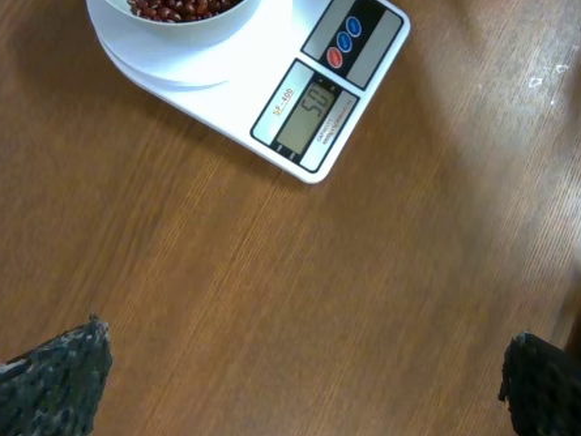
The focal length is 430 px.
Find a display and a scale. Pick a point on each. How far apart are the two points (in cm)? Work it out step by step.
Display: at (306, 118), depth ~ 30.6 cm
Scale: at (280, 85), depth ~ 30.5 cm
Difference in the image plane ~ 3.0 cm
Depth difference = 30.6 - 30.5 = 0.1 cm
Total distance = sqrt(difference in the image plane**2 + depth difference**2) = sqrt(3.0**2 + 0.1**2) = 3.0 cm
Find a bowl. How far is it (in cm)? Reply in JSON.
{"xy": [204, 31], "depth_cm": 25.9}
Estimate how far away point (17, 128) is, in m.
0.31
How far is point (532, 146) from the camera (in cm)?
33.1
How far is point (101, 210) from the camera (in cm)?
30.7
